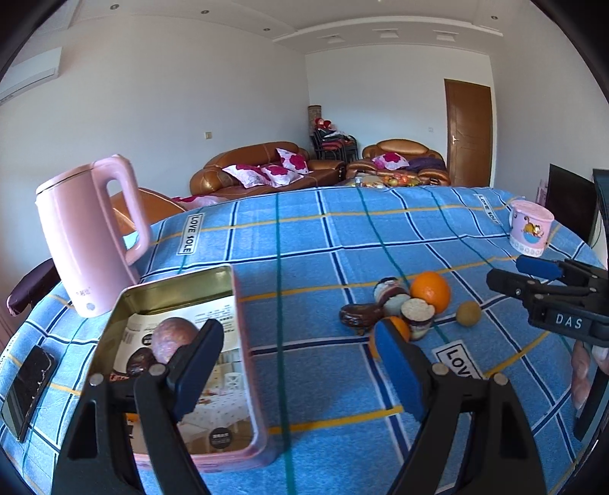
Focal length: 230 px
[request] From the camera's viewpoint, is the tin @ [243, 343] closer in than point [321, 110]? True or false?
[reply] true
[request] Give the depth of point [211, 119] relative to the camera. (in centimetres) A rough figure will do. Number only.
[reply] 227
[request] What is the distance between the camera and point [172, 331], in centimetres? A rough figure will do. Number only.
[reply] 17
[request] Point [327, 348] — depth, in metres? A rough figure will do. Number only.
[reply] 0.20
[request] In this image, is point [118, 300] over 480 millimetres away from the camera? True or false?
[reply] false
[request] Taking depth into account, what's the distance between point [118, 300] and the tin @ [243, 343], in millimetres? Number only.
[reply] 172
